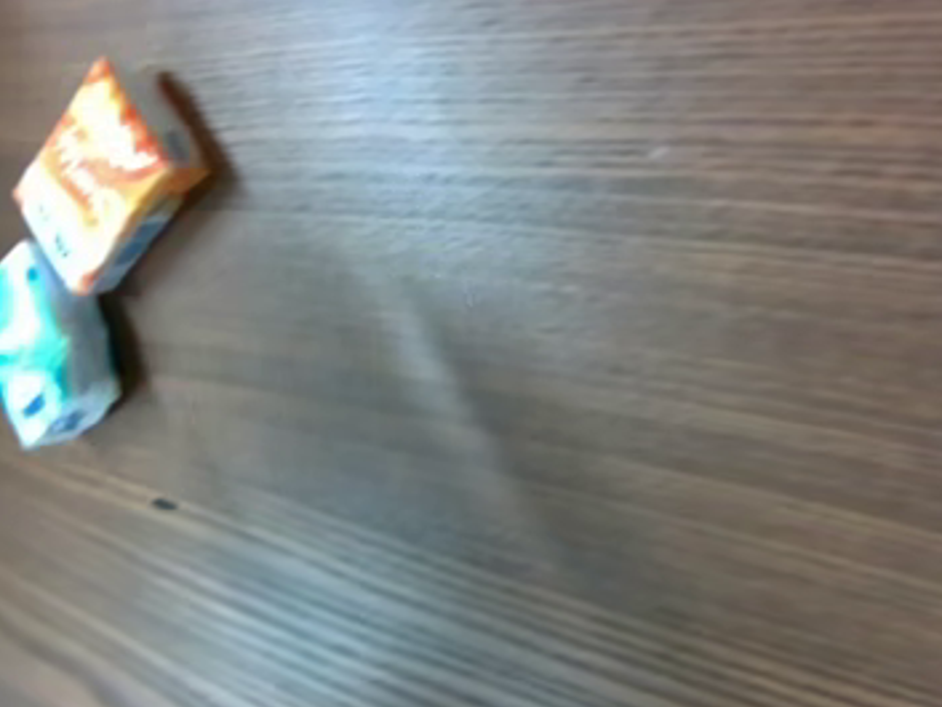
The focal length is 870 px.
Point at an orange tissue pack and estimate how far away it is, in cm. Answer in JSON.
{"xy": [113, 172], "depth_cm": 30.8}
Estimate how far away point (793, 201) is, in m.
0.219
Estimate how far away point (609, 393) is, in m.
0.254
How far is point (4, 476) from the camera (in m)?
0.430
